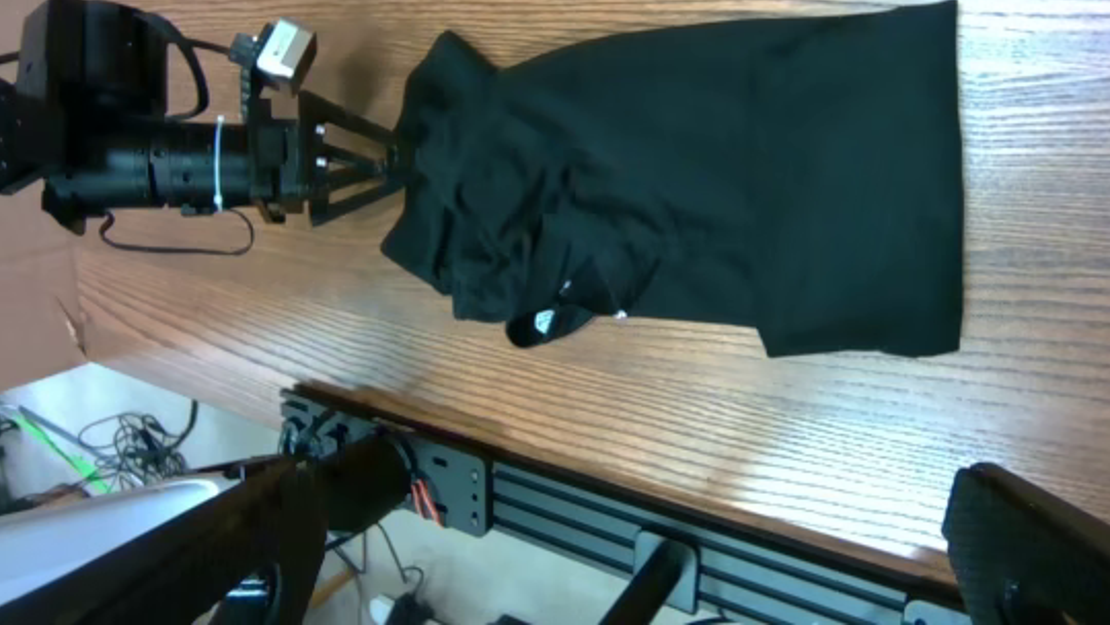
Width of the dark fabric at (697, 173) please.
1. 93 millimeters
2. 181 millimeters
2

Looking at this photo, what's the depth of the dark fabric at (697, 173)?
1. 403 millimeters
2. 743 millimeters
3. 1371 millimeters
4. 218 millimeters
1

